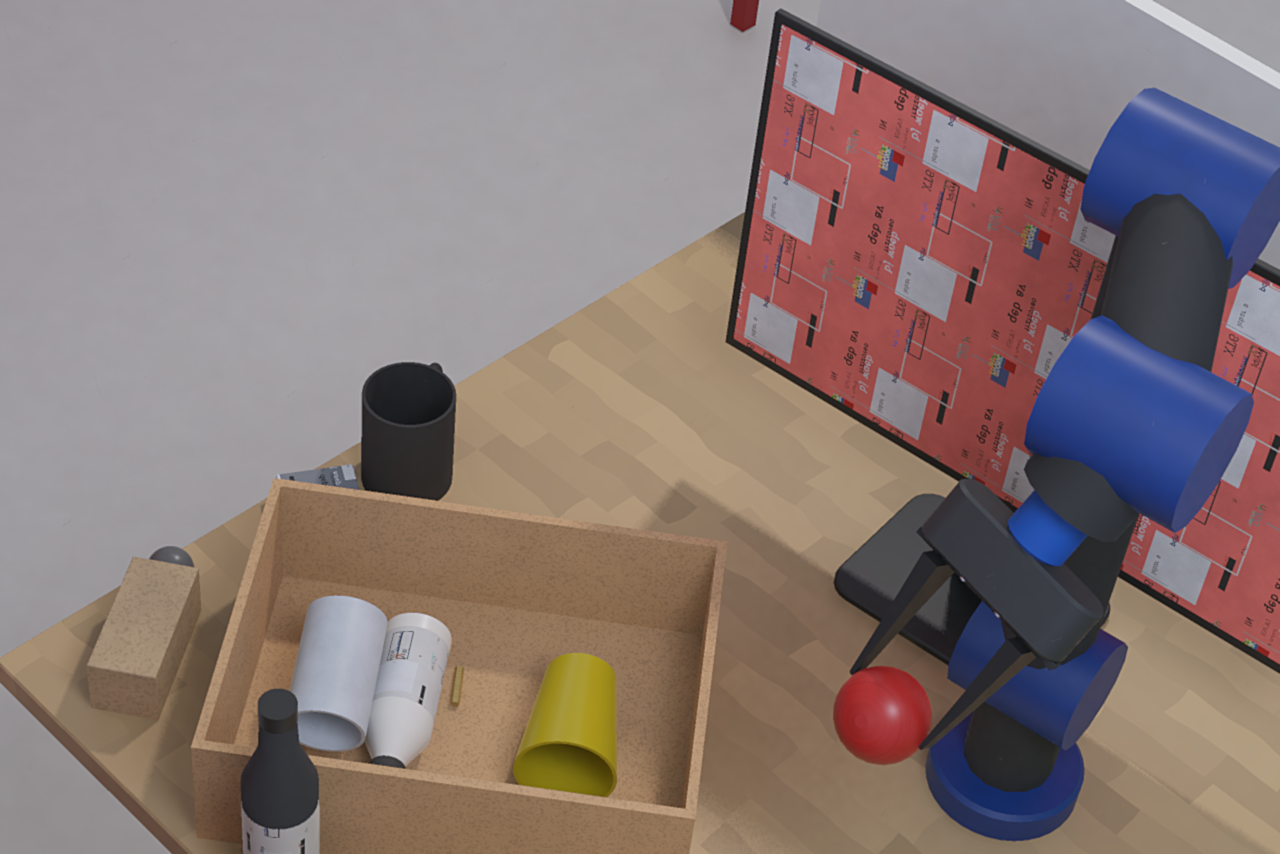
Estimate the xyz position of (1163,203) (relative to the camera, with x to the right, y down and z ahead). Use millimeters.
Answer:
(348, -149, 1635)

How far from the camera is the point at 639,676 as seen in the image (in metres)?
2.18

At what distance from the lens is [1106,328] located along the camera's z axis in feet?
5.20

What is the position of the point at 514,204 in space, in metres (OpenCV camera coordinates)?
(-0.198, -0.350, 3.875)

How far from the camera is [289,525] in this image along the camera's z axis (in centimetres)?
217.6

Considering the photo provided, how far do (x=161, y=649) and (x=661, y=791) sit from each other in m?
0.44

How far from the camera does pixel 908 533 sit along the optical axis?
7.611 feet

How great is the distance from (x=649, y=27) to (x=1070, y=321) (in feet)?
7.66

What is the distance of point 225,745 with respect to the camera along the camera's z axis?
193.8 centimetres

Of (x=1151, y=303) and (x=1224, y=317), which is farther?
(x=1224, y=317)

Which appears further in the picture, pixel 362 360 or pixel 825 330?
pixel 362 360

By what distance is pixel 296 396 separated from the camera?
3528 millimetres

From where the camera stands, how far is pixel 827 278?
2.17 meters

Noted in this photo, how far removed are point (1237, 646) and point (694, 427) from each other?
587 mm

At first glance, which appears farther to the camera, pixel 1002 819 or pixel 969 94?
pixel 969 94

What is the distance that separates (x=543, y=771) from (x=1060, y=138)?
81.9 cm

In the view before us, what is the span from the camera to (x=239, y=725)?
2.10 metres
